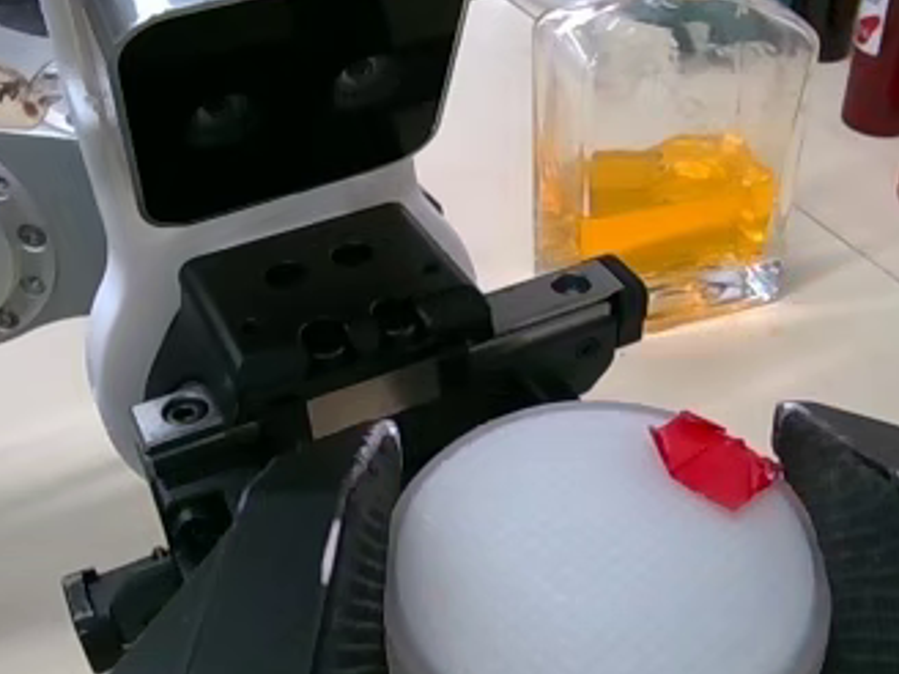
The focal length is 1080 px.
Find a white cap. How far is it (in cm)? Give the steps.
Position in the image: (607, 639)
Endpoints: (390, 656), (820, 656)
Span in the image = 820 - 390 = 430 px
True span ≈ 3.3 cm
Distance = focal length · true span / span in the image = 1080 · 3.3 / 430 = 8.3 cm
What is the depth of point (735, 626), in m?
0.08
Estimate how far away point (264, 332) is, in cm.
13.8
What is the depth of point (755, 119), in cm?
38.1
